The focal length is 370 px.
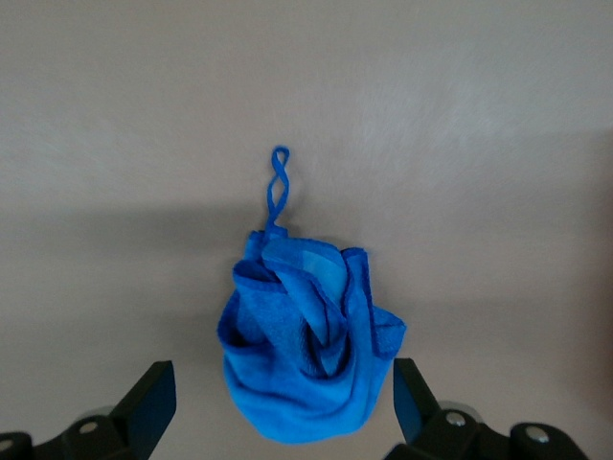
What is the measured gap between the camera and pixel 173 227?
24.5 cm

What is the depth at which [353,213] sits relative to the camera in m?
0.242

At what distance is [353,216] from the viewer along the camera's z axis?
24.2 centimetres

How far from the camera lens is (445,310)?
0.250m

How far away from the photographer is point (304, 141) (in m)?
0.236

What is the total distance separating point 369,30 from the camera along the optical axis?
0.225m

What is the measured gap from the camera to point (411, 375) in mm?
132

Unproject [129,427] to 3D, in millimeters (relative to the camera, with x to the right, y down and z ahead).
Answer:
(-55, 60, 113)

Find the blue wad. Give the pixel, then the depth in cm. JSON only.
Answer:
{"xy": [306, 339], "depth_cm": 21.5}

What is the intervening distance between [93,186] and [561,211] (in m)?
0.306

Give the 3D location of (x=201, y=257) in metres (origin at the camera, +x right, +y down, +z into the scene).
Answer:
(-0.072, 0.017, 0.248)

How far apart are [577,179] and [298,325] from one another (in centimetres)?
20.0

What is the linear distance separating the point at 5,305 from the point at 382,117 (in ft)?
0.934

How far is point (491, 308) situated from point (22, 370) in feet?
1.083

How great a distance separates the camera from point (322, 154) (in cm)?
23.7

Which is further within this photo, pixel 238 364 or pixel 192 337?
pixel 192 337
